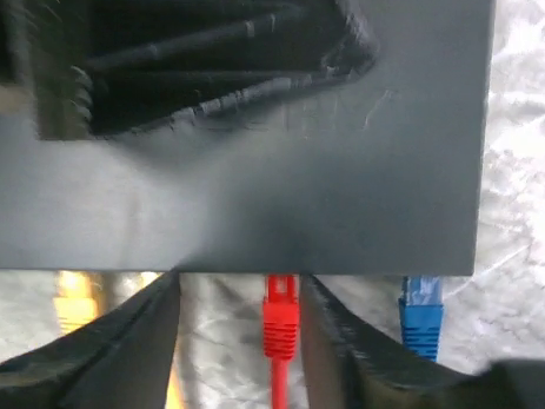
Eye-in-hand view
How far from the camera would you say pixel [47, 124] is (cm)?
8.6
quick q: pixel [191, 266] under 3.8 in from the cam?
nope
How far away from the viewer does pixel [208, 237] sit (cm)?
14.5
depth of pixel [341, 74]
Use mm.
127
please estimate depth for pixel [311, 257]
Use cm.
14.5
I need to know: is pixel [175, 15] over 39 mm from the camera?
yep
